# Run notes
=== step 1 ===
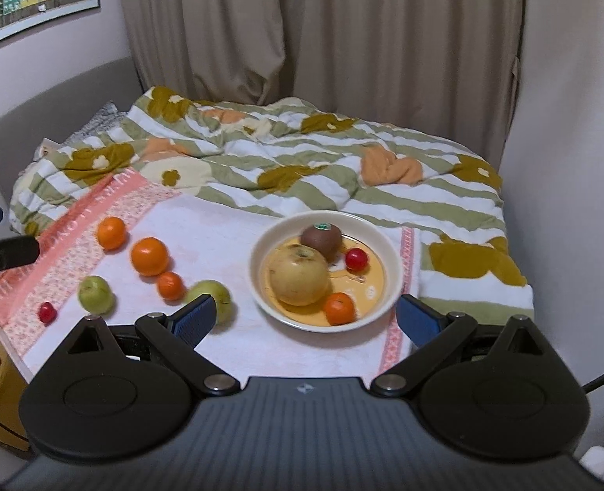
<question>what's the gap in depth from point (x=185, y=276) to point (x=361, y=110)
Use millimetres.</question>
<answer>963 millimeters</answer>
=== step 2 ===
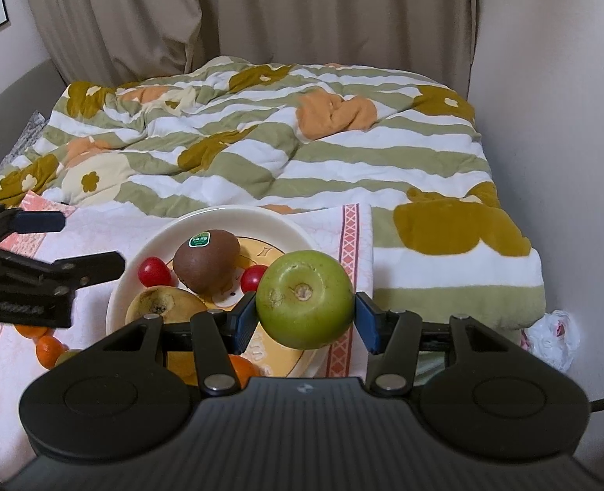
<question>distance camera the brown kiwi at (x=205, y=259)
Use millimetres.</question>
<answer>231 millimeters</answer>
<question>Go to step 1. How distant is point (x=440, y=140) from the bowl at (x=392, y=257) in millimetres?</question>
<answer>1004 millimeters</answer>
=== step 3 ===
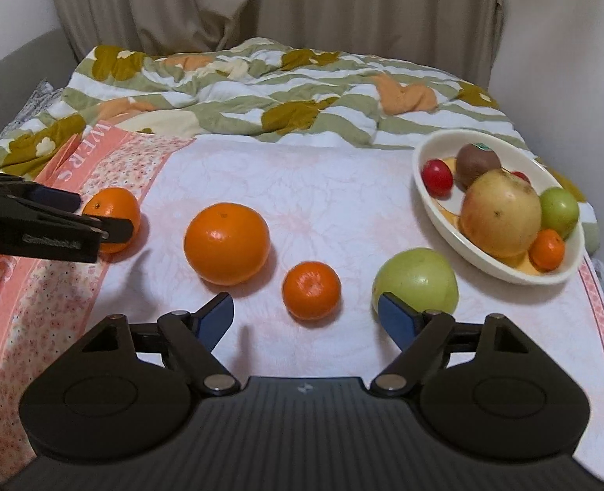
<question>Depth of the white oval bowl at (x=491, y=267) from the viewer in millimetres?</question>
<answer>176 millimeters</answer>
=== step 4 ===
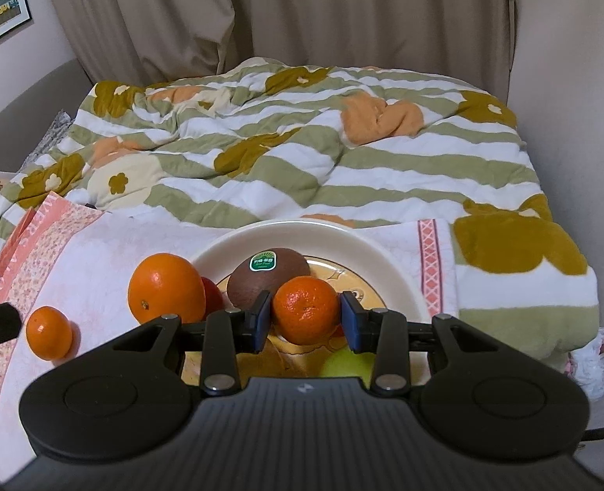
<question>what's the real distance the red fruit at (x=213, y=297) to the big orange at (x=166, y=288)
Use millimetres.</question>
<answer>50 millimeters</answer>
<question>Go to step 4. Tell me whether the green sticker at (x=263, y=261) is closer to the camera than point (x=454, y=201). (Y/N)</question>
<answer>Y</answer>
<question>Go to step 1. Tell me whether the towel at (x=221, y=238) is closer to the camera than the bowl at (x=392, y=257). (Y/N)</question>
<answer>N</answer>
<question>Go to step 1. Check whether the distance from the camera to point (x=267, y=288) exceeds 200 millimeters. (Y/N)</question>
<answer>Y</answer>
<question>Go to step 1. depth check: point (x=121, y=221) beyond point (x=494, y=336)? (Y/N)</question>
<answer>Y</answer>
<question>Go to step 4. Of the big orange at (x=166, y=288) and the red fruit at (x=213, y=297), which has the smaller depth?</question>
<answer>the big orange</answer>
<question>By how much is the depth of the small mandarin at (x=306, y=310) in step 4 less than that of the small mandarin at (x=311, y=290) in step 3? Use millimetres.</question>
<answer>45 millimeters</answer>
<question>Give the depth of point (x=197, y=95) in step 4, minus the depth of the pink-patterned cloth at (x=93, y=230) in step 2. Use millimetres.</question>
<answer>573 millimeters</answer>
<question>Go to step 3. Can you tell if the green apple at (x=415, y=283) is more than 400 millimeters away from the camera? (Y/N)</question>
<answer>N</answer>
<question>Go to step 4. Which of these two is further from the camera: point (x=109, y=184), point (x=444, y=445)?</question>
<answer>point (x=109, y=184)</answer>
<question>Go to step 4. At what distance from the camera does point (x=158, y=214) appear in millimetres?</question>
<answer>593 millimeters</answer>
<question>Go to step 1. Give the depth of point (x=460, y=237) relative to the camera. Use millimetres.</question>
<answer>689 millimeters</answer>
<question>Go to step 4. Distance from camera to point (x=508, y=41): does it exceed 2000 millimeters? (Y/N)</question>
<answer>N</answer>
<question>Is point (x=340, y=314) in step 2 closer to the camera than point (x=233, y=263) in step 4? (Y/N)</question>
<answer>Y</answer>
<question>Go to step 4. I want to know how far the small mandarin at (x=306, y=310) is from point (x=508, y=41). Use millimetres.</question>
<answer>1201 millimeters</answer>
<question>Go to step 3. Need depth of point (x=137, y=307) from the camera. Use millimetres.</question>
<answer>192 millimeters</answer>
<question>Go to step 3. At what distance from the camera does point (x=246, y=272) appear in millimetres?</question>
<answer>187 millimeters</answer>
